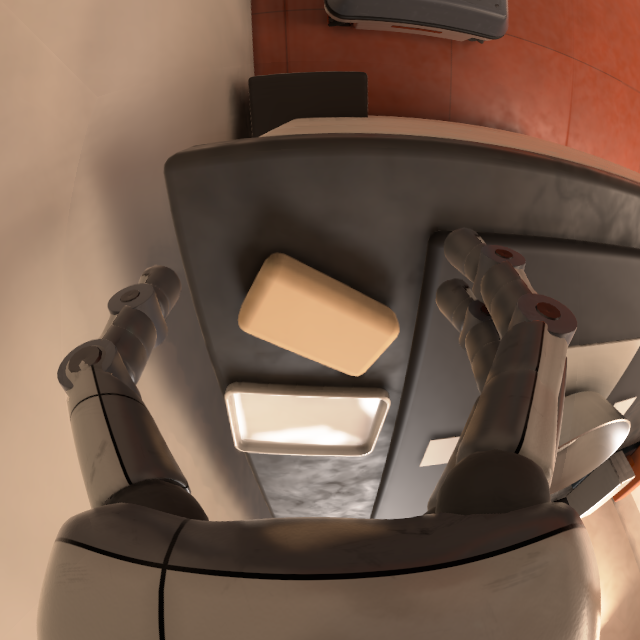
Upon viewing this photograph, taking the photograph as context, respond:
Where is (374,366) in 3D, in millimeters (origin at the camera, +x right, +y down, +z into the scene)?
(41, 35, 242)

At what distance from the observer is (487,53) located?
2.311ft

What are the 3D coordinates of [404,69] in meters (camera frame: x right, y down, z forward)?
(0.252, -0.748, 0.765)

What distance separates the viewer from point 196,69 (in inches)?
14.18

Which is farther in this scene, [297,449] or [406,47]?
[406,47]

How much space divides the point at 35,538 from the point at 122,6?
0.408m

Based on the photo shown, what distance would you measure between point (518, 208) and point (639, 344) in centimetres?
23.2

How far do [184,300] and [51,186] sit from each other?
0.799ft

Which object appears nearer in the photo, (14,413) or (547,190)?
(14,413)

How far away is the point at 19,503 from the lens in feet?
0.344

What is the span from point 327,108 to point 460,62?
1.927ft

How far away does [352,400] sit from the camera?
0.260m

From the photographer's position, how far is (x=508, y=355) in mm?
61

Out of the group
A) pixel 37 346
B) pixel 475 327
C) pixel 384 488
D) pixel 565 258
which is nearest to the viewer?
pixel 475 327

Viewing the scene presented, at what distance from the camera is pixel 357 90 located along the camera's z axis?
541mm

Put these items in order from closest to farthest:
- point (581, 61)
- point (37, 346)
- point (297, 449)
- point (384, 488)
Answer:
point (37, 346) → point (297, 449) → point (384, 488) → point (581, 61)

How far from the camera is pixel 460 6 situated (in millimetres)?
466

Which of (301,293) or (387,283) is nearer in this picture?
(301,293)

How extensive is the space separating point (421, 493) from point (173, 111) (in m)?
0.562

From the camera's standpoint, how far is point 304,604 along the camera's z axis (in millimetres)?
22

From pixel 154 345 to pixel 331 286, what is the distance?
0.103 meters

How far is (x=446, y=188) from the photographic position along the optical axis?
0.537ft

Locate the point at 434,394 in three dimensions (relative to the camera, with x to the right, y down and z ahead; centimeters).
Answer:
(9.1, 5.9, 24.6)
